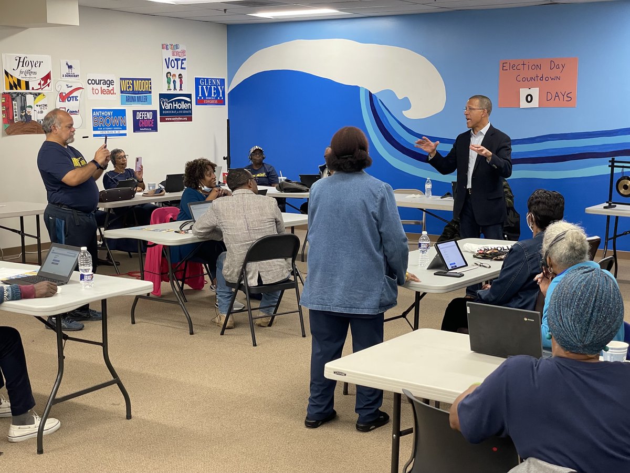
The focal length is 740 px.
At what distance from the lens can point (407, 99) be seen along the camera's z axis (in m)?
9.74

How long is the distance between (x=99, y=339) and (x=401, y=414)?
7.82ft

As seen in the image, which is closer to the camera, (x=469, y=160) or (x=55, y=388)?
(x=55, y=388)

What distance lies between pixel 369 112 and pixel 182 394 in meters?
6.49

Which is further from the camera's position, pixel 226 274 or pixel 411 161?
pixel 411 161

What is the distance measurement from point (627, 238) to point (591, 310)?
7.46 m

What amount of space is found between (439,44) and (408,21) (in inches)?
21.3

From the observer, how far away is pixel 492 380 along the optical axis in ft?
5.98

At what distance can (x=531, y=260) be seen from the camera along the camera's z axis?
11.7 feet

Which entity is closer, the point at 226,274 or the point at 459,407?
the point at 459,407

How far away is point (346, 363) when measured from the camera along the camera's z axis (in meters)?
2.63

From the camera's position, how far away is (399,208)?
9602 mm

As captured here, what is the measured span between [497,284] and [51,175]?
3.46 meters

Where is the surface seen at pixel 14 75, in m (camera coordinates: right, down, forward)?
(-3.37, -1.80, 8.30)

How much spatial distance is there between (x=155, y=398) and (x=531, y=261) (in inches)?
87.0

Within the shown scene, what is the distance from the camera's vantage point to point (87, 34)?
29.8 feet

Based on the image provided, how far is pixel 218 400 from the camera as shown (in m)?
4.19

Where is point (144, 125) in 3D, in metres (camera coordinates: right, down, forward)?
(-2.30, -1.49, 9.95)

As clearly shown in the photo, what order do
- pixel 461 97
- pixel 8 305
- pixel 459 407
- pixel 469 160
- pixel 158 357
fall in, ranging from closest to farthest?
pixel 459 407
pixel 8 305
pixel 158 357
pixel 469 160
pixel 461 97

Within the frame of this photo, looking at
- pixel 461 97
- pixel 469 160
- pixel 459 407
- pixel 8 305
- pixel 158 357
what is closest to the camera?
pixel 459 407

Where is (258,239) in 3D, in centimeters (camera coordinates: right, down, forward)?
(-40, 2, 520)

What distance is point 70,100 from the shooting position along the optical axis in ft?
29.3

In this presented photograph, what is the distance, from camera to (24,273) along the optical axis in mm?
4031
